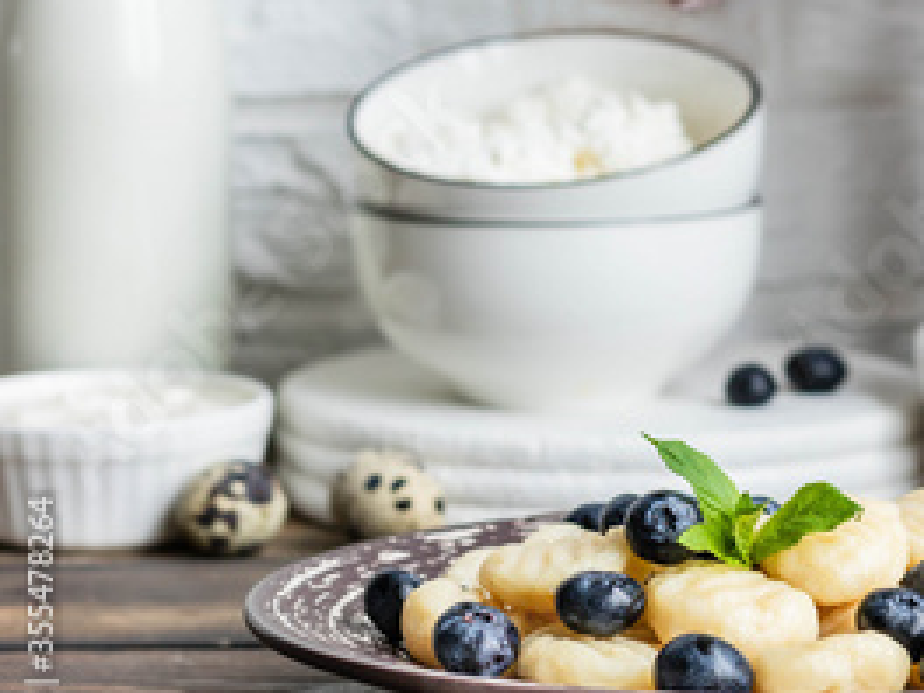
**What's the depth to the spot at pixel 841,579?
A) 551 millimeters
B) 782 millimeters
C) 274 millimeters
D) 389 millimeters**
B

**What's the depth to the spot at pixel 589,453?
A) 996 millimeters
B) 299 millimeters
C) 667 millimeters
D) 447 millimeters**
A

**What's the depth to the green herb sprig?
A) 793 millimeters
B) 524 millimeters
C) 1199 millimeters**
A

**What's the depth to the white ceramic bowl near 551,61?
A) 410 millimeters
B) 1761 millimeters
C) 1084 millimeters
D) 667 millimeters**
C

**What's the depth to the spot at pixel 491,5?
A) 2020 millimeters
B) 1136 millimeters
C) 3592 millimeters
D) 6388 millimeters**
B

